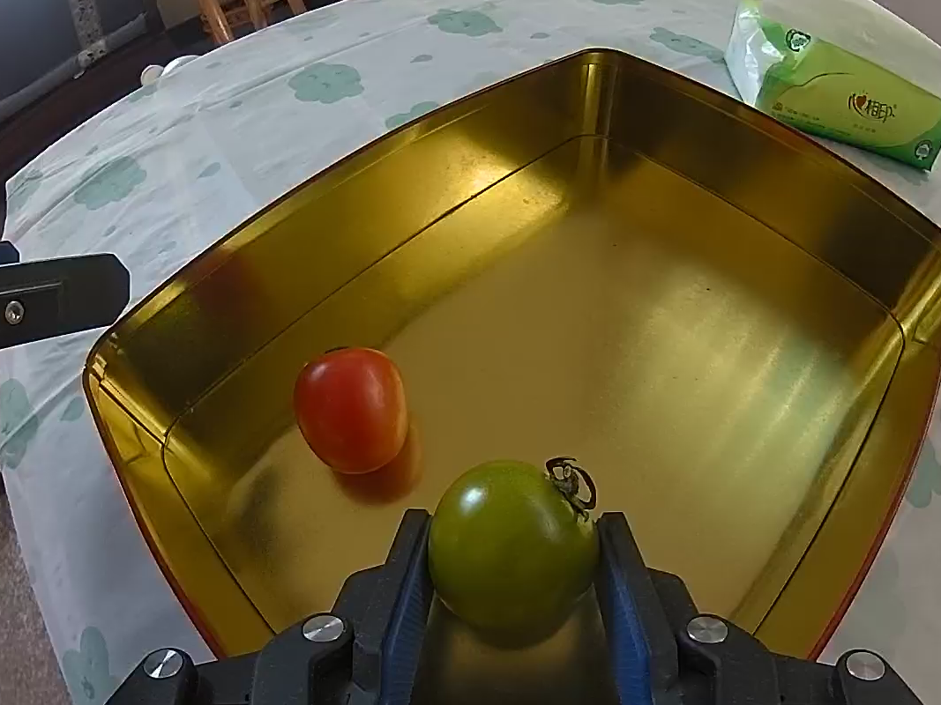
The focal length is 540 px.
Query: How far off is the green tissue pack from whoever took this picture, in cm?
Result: 22.4 cm
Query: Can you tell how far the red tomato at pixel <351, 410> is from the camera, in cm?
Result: 13.6 cm
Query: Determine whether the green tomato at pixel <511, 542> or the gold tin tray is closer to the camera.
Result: The green tomato
